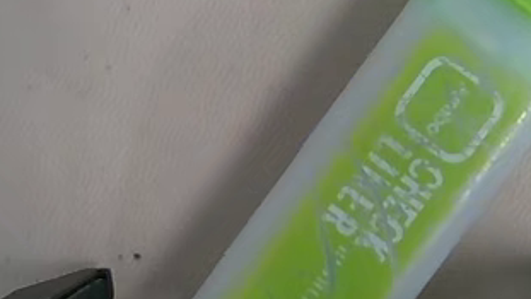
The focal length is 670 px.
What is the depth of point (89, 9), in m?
0.100
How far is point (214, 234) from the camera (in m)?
0.102
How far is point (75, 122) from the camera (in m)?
0.101
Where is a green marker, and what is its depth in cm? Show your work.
Location: (408, 183)
Edges: (353, 79), (495, 186)
Size in pixels = √((495 − 353)² + (186 − 79)²) = 178 px
True size ≈ 2.2 cm
Distance = focal length × true size / size in pixels = 670 × 2.2 / 178 = 8.3 cm
